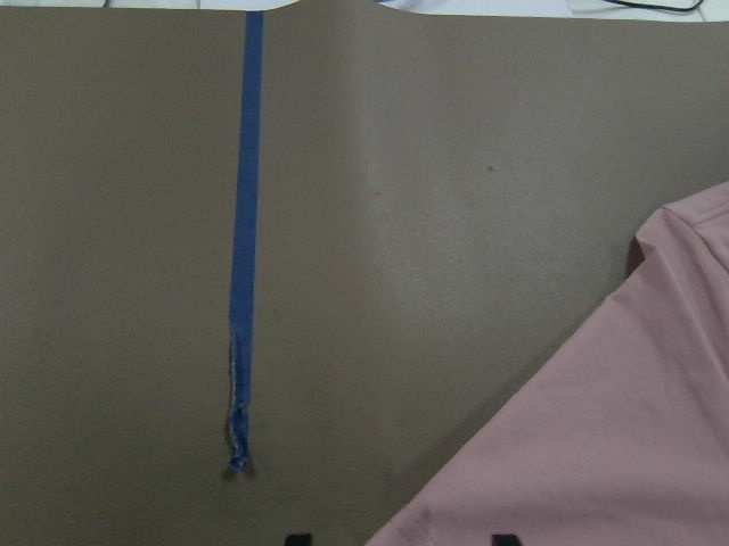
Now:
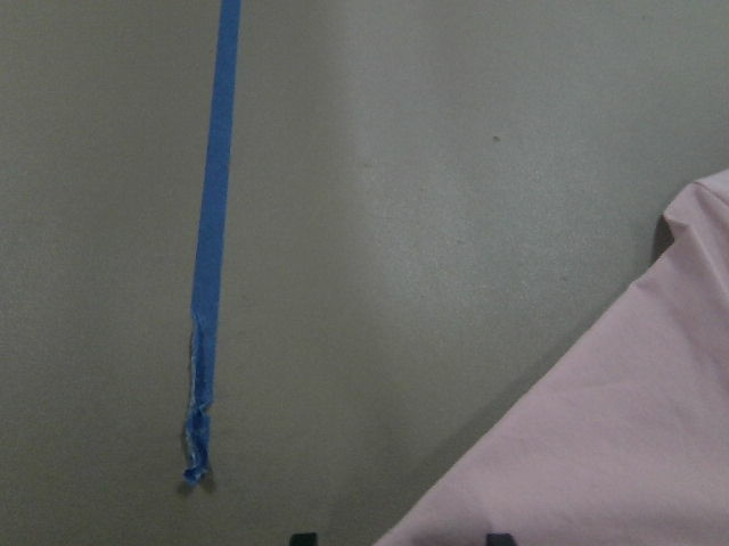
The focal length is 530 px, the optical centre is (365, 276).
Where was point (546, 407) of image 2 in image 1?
[534, 404]
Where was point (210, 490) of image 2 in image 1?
[250, 476]
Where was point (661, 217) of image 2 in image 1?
[633, 239]
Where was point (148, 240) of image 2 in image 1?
[189, 261]
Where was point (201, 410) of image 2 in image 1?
[240, 407]
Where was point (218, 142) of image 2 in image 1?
[246, 173]
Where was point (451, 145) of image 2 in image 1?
[451, 174]
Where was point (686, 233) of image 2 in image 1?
[654, 253]
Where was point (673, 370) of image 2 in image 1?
[643, 371]
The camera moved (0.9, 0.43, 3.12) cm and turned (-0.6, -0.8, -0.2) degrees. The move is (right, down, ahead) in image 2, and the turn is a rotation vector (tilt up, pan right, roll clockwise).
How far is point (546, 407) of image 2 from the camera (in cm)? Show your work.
In image 1: (534, 404)
Lens distortion: small
Corrected for the turn = (534, 404) rotated by (0.6, 0.8, 0.2) degrees = (541, 399)
Parallax in y = 399 − 407 = -8 px, too small to triangulate
Depth ≈ 18.4 cm
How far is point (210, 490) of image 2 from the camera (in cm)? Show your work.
In image 1: (250, 476)
Lens distortion: small
Corrected for the turn = (250, 476) rotated by (0.6, 0.8, 0.2) degrees = (257, 469)
Parallax in x = 257 − 210 = 47 px
Pixels from centre = 257 − 365 = -108 px
Depth = (focal length × move right − pixels from centre × move ahead) / parallax = (530 × 0.9 − (-108) × 3.12) / 47 = (477 − (-336.96)) / 47 = 813.96 / 47 = 17.3 cm
